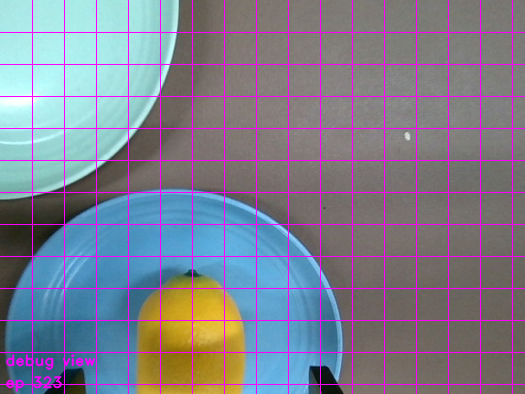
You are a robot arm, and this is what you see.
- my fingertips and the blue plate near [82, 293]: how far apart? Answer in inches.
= 3.9
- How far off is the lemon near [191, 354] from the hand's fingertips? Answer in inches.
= 0.7
